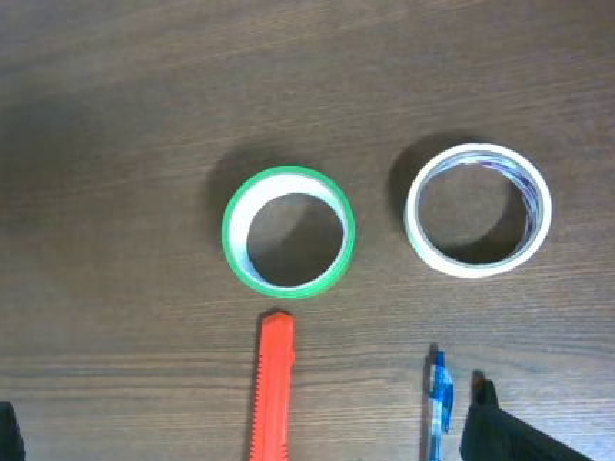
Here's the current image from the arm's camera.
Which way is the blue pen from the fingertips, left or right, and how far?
135 mm to the right.
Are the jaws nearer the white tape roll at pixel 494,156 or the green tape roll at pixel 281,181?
It's the green tape roll.
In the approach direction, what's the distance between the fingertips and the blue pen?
About 183 mm along the axis.
